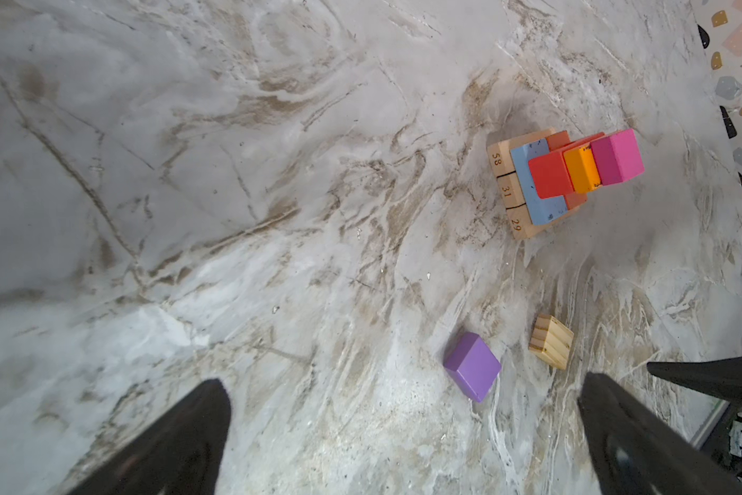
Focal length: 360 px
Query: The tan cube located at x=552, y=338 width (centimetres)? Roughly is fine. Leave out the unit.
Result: 3
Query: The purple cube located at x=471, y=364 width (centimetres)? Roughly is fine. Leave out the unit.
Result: 3
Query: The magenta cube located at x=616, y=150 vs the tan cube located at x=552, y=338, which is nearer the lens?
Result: magenta cube
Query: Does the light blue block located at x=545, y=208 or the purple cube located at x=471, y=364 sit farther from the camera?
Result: light blue block
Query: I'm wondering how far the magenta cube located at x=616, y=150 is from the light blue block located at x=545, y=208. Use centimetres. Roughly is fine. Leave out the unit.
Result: 7
